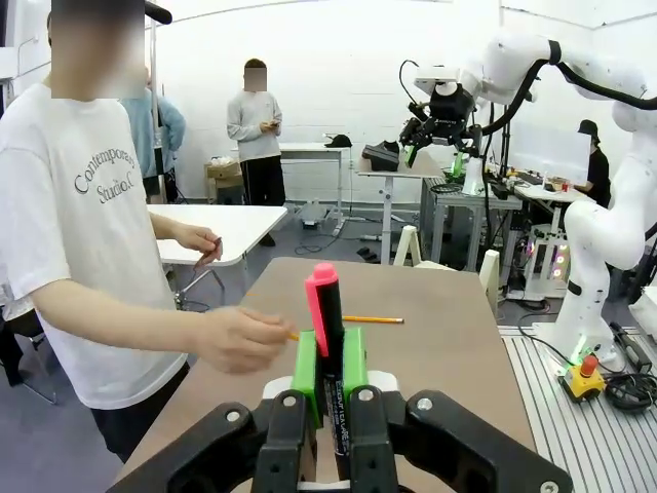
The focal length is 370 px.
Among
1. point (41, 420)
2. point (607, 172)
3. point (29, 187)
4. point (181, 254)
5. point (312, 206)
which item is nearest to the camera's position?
point (29, 187)

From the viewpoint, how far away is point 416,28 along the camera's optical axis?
3.590 meters

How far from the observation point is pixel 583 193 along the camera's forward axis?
2456 mm

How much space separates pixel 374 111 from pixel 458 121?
372.4 centimetres

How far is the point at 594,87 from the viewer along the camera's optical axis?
0.557 meters

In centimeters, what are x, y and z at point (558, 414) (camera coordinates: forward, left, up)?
(67.3, -51.3, -35.7)

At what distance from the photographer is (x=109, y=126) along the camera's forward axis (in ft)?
1.814

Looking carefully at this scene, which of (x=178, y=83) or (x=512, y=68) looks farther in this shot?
(x=178, y=83)

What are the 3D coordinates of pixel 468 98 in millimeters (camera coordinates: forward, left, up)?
(622, -259, 293)

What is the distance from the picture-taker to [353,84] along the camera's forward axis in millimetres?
3961

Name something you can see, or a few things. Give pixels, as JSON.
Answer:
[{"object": "red cap", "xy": [324, 273]}]

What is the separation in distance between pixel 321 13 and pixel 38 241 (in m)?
4.264

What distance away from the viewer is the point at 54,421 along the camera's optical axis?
1423 mm

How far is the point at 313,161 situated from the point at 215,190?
47.36 inches

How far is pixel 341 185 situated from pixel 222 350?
3.974m

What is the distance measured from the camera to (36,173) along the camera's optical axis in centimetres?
40.8

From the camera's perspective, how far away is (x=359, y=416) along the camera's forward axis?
98mm

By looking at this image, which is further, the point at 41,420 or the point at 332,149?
the point at 332,149
